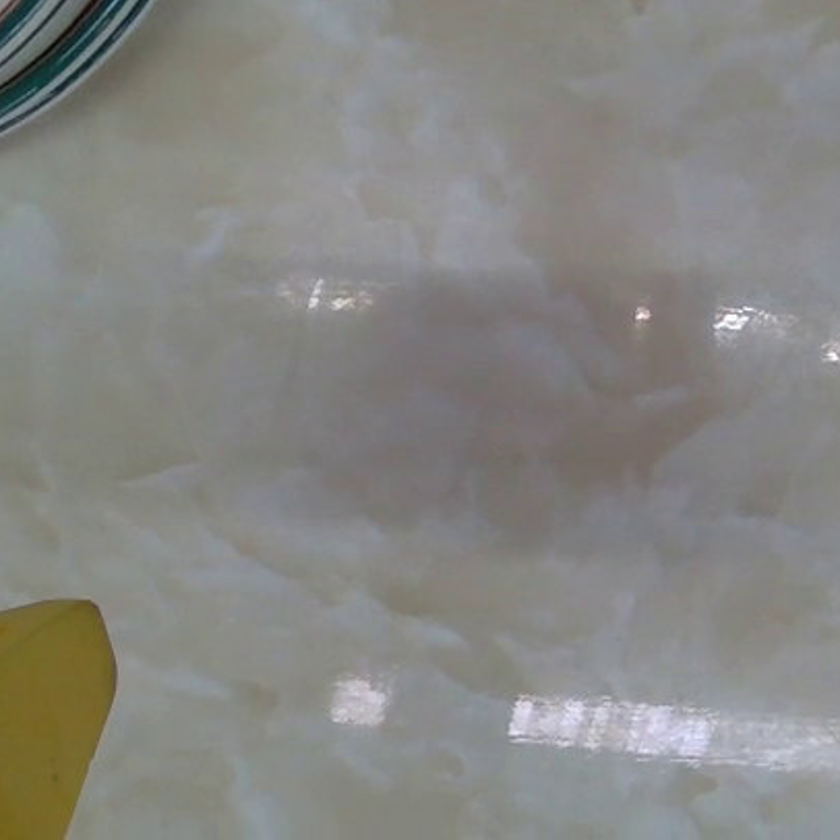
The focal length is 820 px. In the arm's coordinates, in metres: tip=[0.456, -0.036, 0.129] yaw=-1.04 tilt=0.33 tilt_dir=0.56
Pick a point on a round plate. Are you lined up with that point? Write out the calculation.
Round plate: at (118, 11)
Spot straight below the gripper: (518, 429)
Error right in the picture ≈ -0.083 m
Error up in the picture ≈ 0.094 m
Picture right, in the arm's axes = (cos(yaw), sin(yaw)) = (cos(-1.04), sin(-1.04)) = (0.506, -0.862)
Picture up, in the arm's axes = (-sin(yaw), cos(yaw)) = (0.862, 0.506)
Move = error right × picture right + error up × picture up = -0.083 × (0.506, -0.862) + 0.094 × (0.862, 0.506) = (0.039, 0.119) m
Goal = tip + move = (0.456, -0.036) + (0.039, 0.119) = (0.495, 0.083) m
Length of the move = √(0.039² + 0.119²) = 0.125 m
Lined up (within 0.02 m)? 0.125 ≥ 0.02, so no
